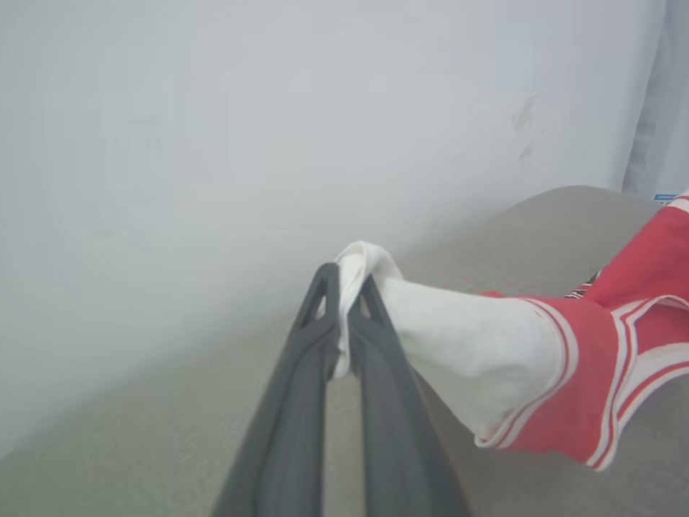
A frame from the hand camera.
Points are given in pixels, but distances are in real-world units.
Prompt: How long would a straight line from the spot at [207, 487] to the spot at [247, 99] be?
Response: 46.1 centimetres

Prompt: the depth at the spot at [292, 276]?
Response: 64.3 centimetres

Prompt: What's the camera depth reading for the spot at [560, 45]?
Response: 65.2 centimetres

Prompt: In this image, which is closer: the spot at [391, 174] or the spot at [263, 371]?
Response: the spot at [263, 371]

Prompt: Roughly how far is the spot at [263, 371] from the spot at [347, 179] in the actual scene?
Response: 33.7 centimetres

